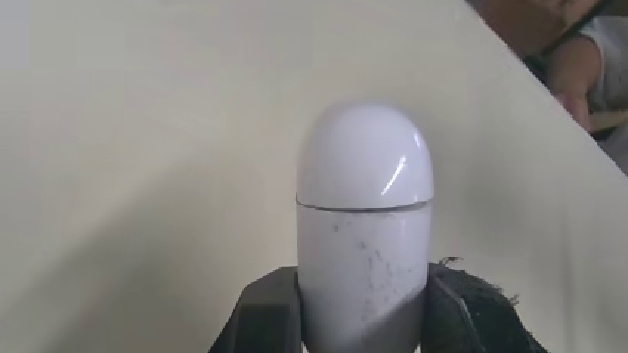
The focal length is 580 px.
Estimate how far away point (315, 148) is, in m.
0.08
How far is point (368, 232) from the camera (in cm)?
8.0
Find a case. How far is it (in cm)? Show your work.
Pixel: (362, 235)
Endpoints: (297, 243), (429, 243)
Span in the image = 429 - 297 = 132 px
True span ~ 1.9 cm
Depth = focal length * true span / span in the image = 580 * 1.9 / 132 = 8.3 cm
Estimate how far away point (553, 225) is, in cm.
40.6
